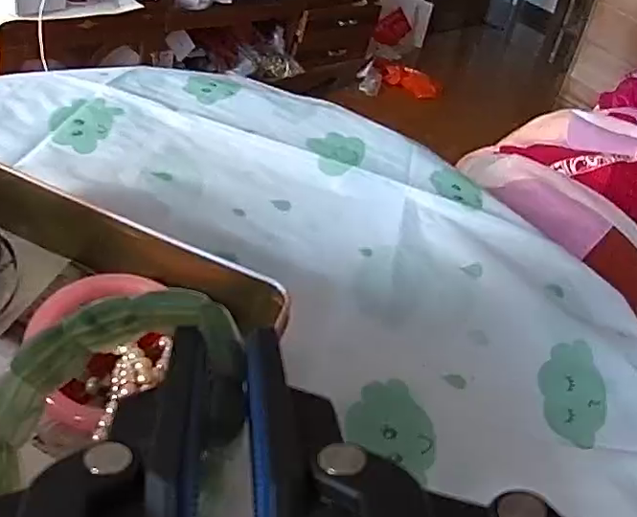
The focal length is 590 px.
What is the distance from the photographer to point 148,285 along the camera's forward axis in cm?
25.3

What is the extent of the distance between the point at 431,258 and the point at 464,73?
8.646 ft

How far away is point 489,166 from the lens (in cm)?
68.5

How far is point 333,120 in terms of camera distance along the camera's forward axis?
46.3 centimetres

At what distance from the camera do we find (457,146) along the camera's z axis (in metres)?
2.009

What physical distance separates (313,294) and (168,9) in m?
1.158

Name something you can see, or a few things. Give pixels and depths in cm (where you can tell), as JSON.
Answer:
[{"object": "pink bangle", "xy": [85, 291]}, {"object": "pearl strand", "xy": [134, 376]}, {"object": "open metal tin", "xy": [144, 236], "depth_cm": 25.0}, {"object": "green bangle", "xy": [85, 337]}, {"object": "cluttered wooden dresser", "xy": [162, 4], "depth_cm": 121.0}]

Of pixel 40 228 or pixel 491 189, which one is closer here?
pixel 40 228

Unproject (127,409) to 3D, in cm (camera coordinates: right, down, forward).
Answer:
(-3.2, 2.7, 9.7)

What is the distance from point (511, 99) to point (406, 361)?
267.9 centimetres

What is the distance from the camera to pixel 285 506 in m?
0.077

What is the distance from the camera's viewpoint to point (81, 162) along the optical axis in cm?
34.1

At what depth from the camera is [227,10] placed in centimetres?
141.3

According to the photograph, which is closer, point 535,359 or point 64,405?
point 64,405

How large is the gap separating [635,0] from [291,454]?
3.046m

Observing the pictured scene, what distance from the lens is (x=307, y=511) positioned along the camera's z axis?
7.7cm

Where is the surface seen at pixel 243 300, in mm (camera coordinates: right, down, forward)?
(-32, 18, 255)
